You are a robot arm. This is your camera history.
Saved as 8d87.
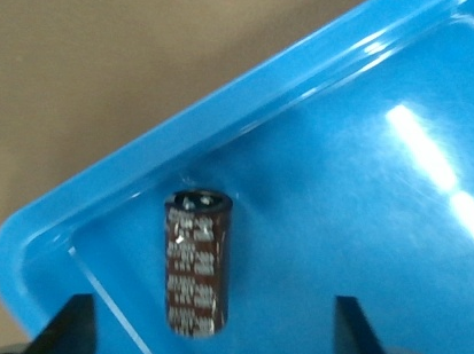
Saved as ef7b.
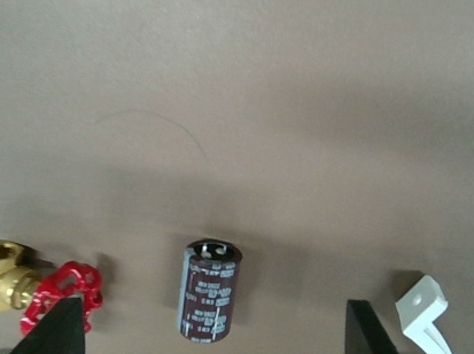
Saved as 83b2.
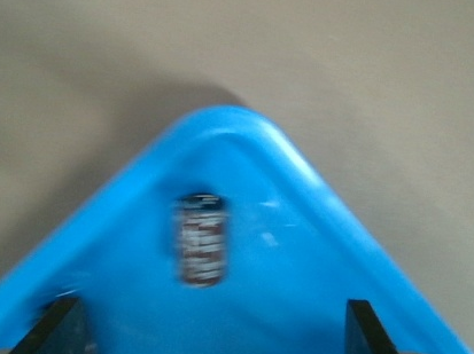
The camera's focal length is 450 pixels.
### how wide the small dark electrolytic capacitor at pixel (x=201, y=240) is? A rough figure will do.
27 mm

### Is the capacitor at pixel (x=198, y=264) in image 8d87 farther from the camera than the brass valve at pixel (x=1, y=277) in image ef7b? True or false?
false

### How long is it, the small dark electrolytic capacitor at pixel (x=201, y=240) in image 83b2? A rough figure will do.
51 mm

